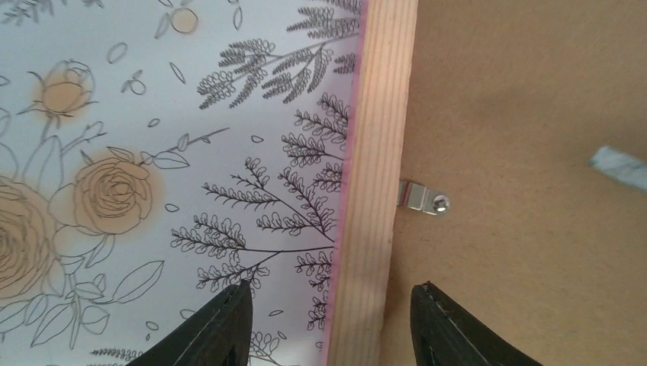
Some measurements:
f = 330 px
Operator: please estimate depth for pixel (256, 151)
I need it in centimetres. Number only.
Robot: 11.5
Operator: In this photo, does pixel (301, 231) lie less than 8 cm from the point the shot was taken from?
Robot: Nope.
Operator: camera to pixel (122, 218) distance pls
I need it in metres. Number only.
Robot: 0.112
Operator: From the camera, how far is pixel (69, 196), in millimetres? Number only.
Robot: 111
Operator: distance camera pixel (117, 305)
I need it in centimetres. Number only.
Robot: 11.1
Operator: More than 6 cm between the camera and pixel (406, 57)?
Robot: Yep.
